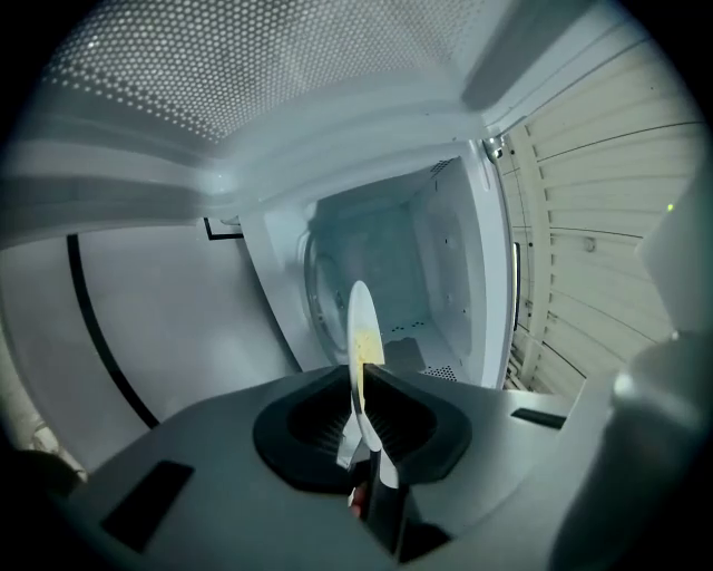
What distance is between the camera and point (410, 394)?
0.065 meters

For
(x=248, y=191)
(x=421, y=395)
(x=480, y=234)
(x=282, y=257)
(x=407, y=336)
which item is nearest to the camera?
(x=421, y=395)

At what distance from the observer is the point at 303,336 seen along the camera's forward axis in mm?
160

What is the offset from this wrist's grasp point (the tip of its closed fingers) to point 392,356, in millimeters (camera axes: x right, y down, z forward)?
(63, 84, 196)

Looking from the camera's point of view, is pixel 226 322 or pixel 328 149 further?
pixel 226 322

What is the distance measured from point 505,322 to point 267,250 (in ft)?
0.771

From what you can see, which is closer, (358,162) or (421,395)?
(421,395)

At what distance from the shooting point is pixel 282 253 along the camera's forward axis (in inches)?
5.86

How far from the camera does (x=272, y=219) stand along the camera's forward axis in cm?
13.7

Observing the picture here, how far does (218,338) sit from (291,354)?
99 mm

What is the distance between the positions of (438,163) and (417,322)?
13.43 inches

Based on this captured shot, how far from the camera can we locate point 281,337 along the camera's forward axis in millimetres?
186

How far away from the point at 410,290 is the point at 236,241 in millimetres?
350

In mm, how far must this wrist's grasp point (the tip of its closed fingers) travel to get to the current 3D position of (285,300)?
92

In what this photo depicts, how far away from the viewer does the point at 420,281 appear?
14.80 inches

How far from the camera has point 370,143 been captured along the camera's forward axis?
83 mm

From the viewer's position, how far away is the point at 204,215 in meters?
0.095

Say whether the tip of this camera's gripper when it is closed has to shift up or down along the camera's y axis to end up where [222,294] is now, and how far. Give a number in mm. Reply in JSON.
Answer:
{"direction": "up", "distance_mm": 44}

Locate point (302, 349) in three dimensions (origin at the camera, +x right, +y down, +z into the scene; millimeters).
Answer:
(-55, 67, 164)

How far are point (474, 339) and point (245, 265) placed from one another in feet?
0.864

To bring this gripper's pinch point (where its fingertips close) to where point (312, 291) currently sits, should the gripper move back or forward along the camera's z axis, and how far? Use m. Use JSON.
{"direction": "forward", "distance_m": 0.066}

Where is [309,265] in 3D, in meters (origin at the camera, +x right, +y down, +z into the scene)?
(-0.052, -0.021, 0.184)

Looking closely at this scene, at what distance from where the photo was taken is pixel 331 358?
186 mm

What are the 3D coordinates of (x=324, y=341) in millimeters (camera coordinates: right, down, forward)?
(-35, 64, 182)

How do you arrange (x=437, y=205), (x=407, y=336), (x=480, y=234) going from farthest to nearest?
1. (x=407, y=336)
2. (x=437, y=205)
3. (x=480, y=234)

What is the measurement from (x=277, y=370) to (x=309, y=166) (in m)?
0.192

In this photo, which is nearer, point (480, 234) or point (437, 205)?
point (480, 234)
